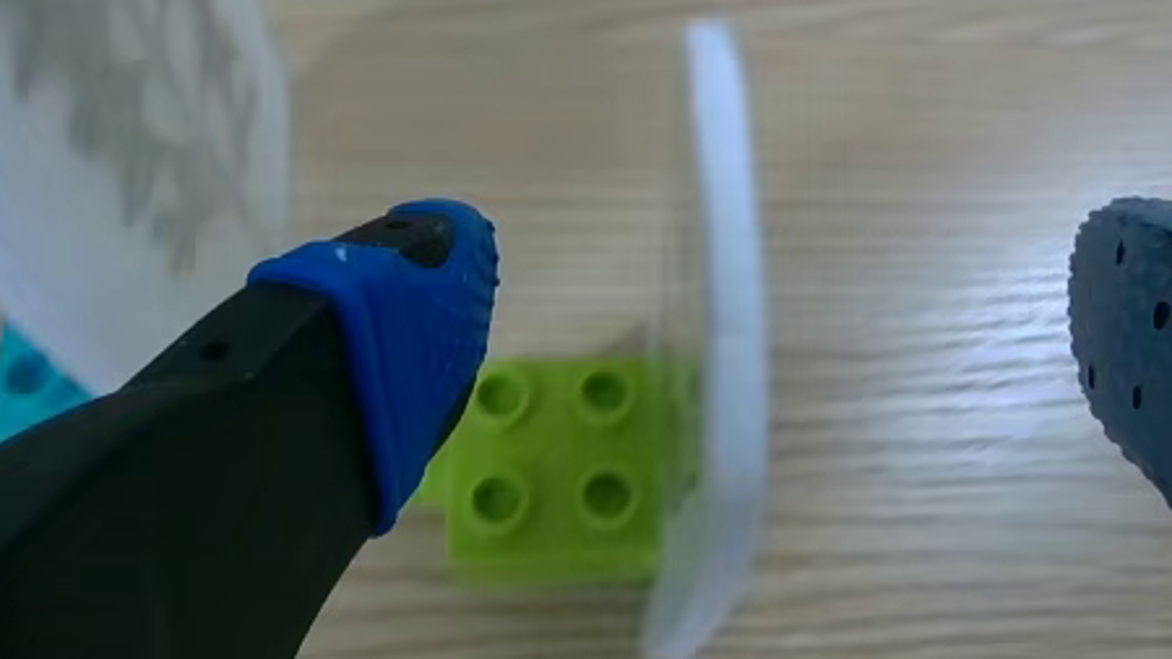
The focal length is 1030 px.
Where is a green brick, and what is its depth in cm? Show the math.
Position in the image: (553, 459)
Endpoints: (557, 358), (557, 582)
Size in the image = 582 - 358 = 224 px
Physical size: about 3.3 cm
Distance = focal length * physical size / size in the image = 1030 * 3.3 / 224 = 15.2 cm
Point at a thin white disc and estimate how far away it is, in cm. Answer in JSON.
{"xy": [720, 316], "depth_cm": 19.2}
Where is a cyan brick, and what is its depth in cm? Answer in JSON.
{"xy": [27, 389], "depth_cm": 14.9}
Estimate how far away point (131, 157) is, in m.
0.114
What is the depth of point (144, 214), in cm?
11.7
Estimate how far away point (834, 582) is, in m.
0.170
